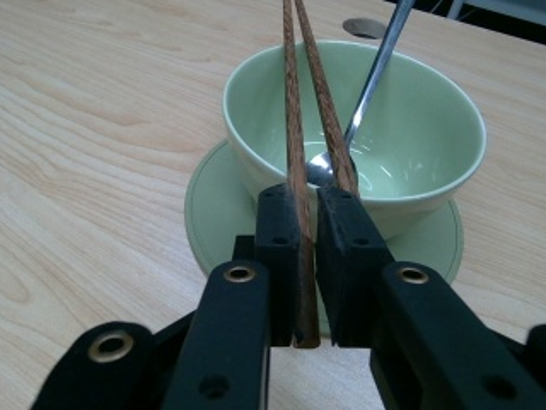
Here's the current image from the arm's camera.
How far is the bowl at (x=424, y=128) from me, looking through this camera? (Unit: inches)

Approximately 8.0 in.

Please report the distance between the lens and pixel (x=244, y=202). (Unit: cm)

21.3 cm.

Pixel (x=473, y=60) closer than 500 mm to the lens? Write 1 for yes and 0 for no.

1

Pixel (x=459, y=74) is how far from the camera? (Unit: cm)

Estimated at 33.5 cm.

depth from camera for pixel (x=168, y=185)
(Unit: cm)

Close to 22.5 cm.

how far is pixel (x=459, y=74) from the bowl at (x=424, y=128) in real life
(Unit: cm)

It's about 17.5 cm.

